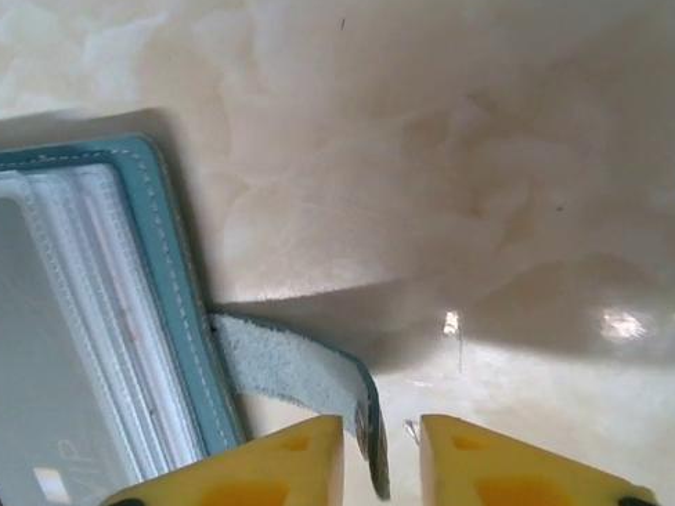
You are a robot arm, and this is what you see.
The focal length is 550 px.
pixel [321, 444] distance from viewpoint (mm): 79
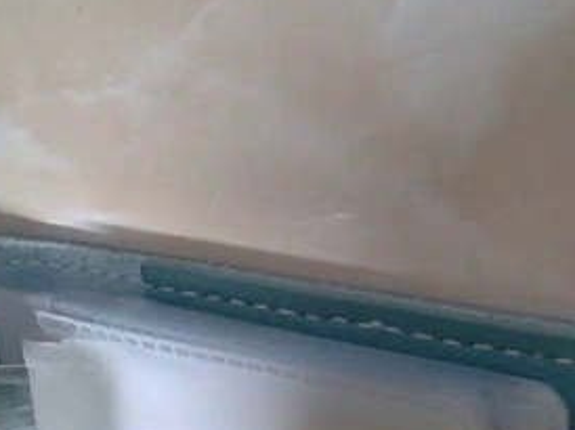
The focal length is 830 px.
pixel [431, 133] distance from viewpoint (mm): 77
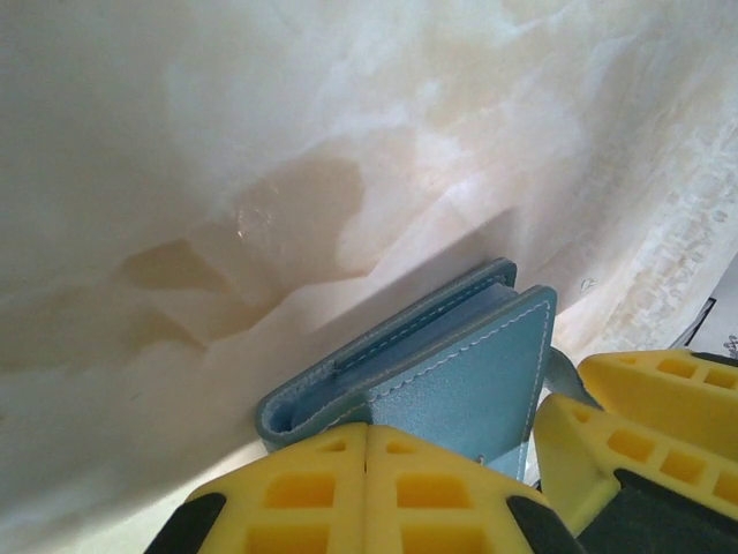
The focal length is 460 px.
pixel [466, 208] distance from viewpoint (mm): 103
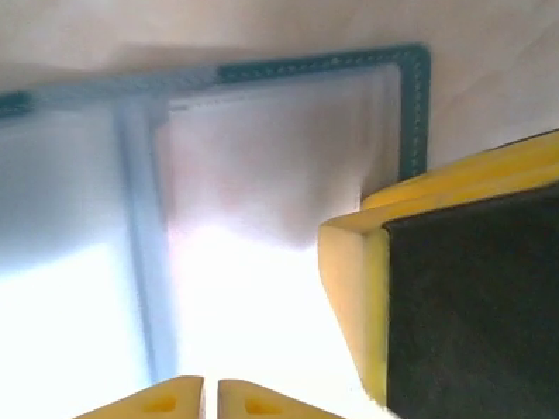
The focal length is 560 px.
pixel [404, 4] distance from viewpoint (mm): 143
